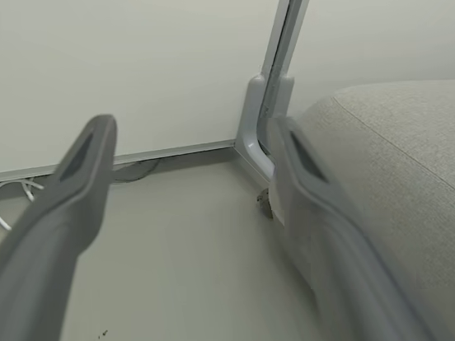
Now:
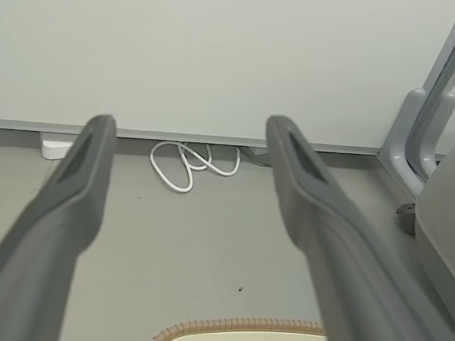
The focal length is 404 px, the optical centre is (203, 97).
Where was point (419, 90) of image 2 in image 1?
[258, 77]
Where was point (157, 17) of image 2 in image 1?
out of view
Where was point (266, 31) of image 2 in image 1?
[89, 43]
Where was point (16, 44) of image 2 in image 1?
out of view
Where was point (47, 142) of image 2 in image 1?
out of view
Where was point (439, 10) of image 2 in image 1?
out of view
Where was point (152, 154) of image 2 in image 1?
out of view
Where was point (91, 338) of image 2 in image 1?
out of view
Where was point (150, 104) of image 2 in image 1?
out of view
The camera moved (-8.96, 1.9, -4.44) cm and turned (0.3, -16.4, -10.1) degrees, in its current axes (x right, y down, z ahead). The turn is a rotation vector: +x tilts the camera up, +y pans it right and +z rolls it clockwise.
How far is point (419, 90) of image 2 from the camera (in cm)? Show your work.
Same point in image 1: (258, 77)
Lens distortion: small
Without the rotation = (258, 77) rotated by (-0.3, 16.4, 10.1) degrees = (386, 99)
Shift in x = 386 − 419 = -33 px
Pixels from centre = 386 − 203 = 183 px
Depth = (focal length × move right − pixels from centre × move ahead) / shift = (404 × (-8.96) − 183 × (-4.44)) / (-33) = (-3619.84 − (-812.52)) / (-33) = -2807.32 / (-33) = 85.1 cm
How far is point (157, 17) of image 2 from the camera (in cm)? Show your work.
Same point in image 1: out of view, so can't triangulate
Depth ≈ 69.6 cm
